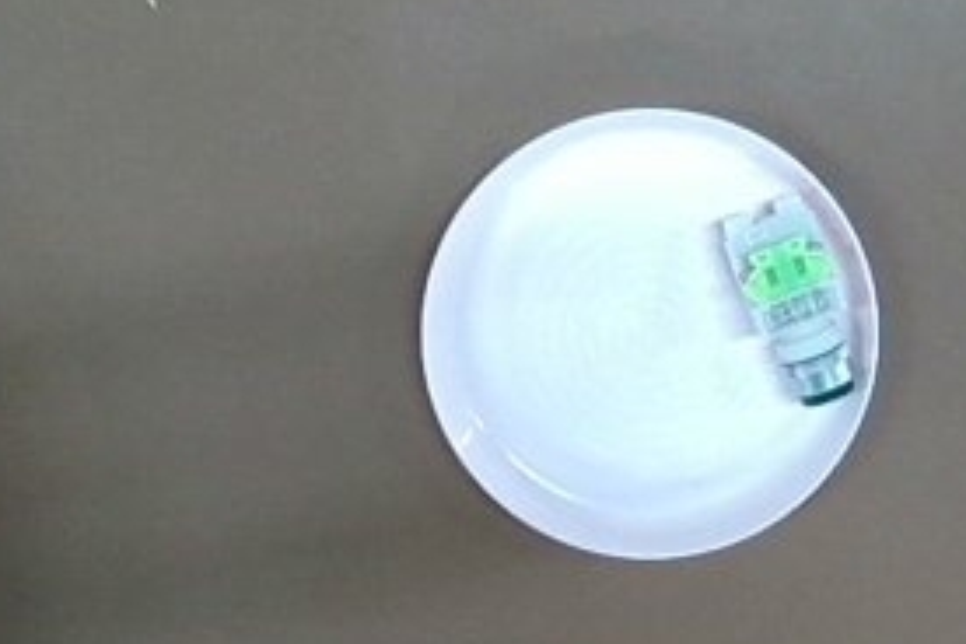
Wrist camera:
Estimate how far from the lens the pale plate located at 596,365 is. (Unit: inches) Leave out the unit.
22.2

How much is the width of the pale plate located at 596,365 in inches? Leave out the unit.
7.2

